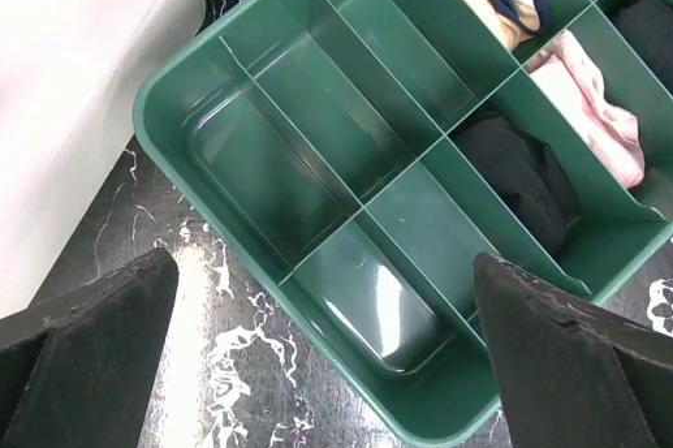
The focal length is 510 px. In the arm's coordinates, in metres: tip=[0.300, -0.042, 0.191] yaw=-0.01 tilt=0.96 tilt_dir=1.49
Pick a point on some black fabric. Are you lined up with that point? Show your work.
Black fabric: pixel (654, 24)
Spot straight below the gripper: (302, 253)
Error right in the image ≈ 0.198 m
Error up in the image ≈ 0.134 m
Image right, in the arm's axes = (cos(yaw), sin(yaw)) = (cos(-0.01), sin(-0.01)) = (1.000, -0.010)
Image up, in the arm's axes = (-sin(yaw), cos(yaw)) = (0.010, 1.000)
Move = error right × image right + error up × image up = 0.198 × (1.000, -0.010) + 0.134 × (0.010, 1.000) = (0.199, 0.132) m
Goal = tip + move = (0.300, -0.042) + (0.199, 0.132) = (0.499, 0.090) m
Distance to move = √(0.199² + 0.132²) = 0.239 m
Lined up (within 0.02 m)? 0.239 ≥ 0.02, so no
